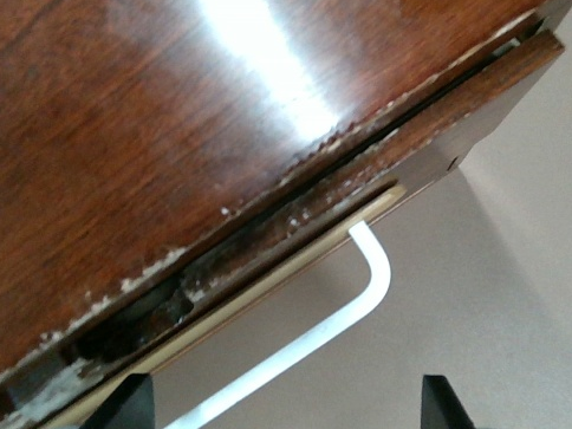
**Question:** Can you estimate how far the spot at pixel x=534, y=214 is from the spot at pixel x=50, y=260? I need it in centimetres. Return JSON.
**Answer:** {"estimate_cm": 30.1}

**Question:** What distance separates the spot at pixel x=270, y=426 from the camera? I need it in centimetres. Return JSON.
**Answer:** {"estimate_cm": 31.9}

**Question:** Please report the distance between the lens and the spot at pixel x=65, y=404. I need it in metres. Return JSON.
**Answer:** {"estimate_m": 0.165}

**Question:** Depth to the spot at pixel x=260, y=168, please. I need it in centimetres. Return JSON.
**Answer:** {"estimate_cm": 12.7}

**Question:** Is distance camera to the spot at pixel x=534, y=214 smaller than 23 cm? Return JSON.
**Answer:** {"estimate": false}

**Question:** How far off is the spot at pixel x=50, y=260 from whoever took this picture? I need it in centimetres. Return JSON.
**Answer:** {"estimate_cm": 13.3}

